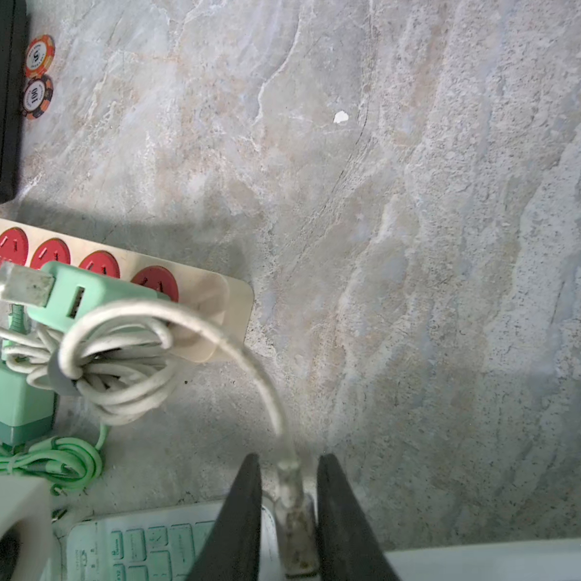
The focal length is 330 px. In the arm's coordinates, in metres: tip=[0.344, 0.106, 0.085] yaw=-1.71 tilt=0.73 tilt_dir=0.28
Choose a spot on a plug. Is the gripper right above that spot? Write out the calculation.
Plug: pixel (294, 522)
Spot straight below the gripper: (286, 473)
Gap right in the picture ≈ 0.008 m
Gap up in the picture ≈ -0.005 m
Picture right, in the arm's axes = (cos(yaw), sin(yaw)) = (cos(-1.71), sin(-1.71)) = (-0.139, -0.990)
Picture up, in the arm's axes = (-sin(yaw), cos(yaw)) = (0.990, -0.139)
Move = gap right × picture right + gap up × picture up = 0.008 × (-0.139, -0.990) + (-0.005) × (0.990, -0.139) = (-0.006, -0.007) m
New position = tip + move = (0.344, 0.106) + (-0.006, -0.007) = (0.338, 0.099) m
Distance to move = √((-0.006)² + (-0.007)²) = 0.009 m
Lined up (within 0.02 m)? 0.009 < 0.02, so yes
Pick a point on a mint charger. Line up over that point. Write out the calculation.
Mint charger: pixel (82, 297)
Spot straight below the gripper: (286, 473)
Gap right in the picture ≈ -0.095 m
Gap up in the picture ≈ 0.053 m
Picture right, in the arm's axes = (cos(yaw), sin(yaw)) = (cos(-1.71), sin(-1.71)) = (-0.139, -0.990)
Picture up, in the arm's axes = (-sin(yaw), cos(yaw)) = (0.990, -0.139)
Move = gap right × picture right + gap up × picture up = -0.095 × (-0.139, -0.990) + 0.053 × (0.990, -0.139) = (0.066, 0.087) m
New position = tip + move = (0.344, 0.106) + (0.066, 0.087) = (0.410, 0.193) m
Distance to move = √(0.066² + 0.087²) = 0.109 m
Lined up before moving (within 0.02 m)? 0.109 ≥ 0.02, so no
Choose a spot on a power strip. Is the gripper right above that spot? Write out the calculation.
Power strip: pixel (224, 300)
Spot straight below the gripper: (286, 473)
Gap right in the picture ≈ -0.055 m
Gap up in the picture ≈ 0.058 m
Picture right, in the arm's axes = (cos(yaw), sin(yaw)) = (cos(-1.71), sin(-1.71)) = (-0.139, -0.990)
Picture up, in the arm's axes = (-sin(yaw), cos(yaw)) = (0.990, -0.139)
Move = gap right × picture right + gap up × picture up = -0.055 × (-0.139, -0.990) + 0.058 × (0.990, -0.139) = (0.065, 0.046) m
New position = tip + move = (0.344, 0.106) + (0.065, 0.046) = (0.409, 0.152) m
Distance to move = √(0.065² + 0.046²) = 0.080 m
Lined up (within 0.02 m)? 0.080 ≥ 0.02, so no
